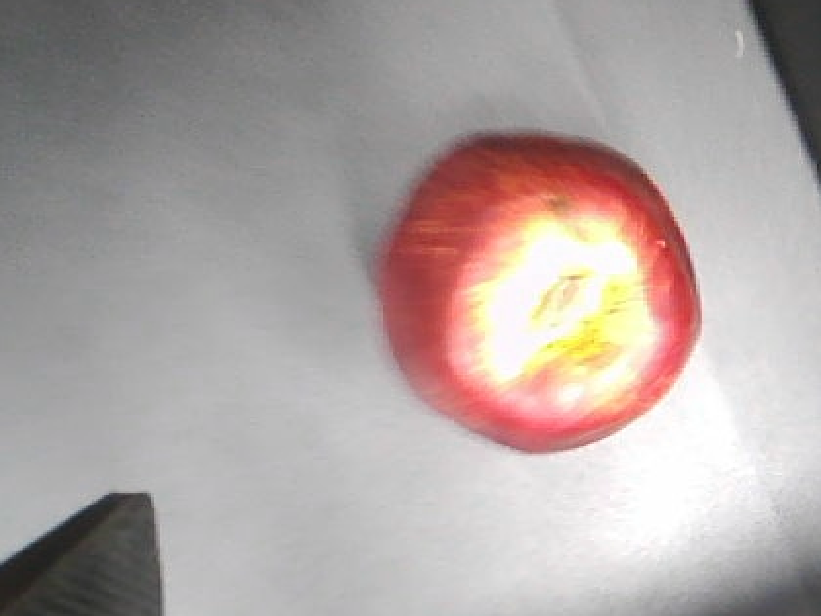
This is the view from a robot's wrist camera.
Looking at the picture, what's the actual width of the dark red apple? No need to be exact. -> From the image, the width of the dark red apple is estimated at 64 mm.
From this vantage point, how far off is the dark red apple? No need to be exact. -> In this image, the depth of the dark red apple is roughly 187 mm.
